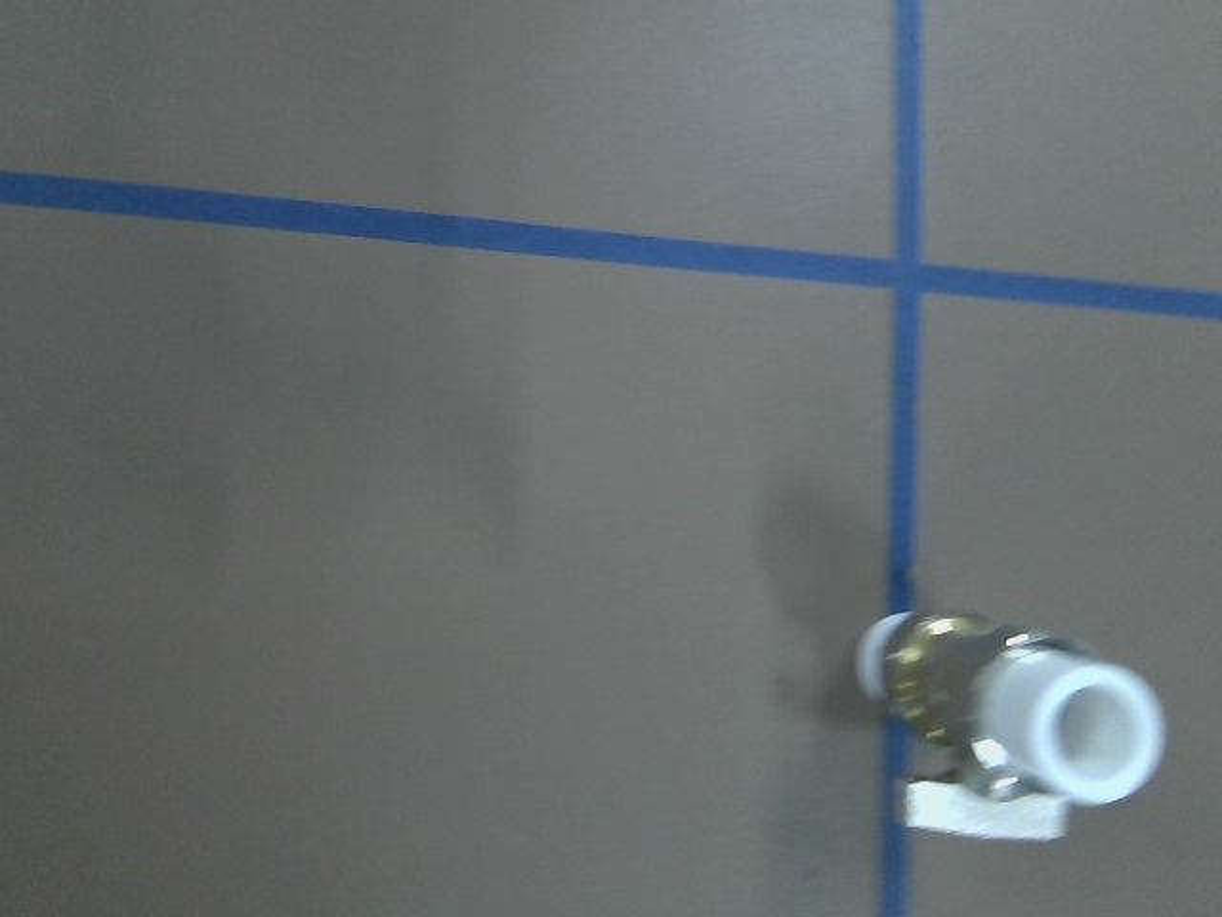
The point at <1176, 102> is 0.0 centimeters above the work surface.
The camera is 29.0 centimeters above the work surface.
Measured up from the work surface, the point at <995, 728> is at 7.7 centimeters.
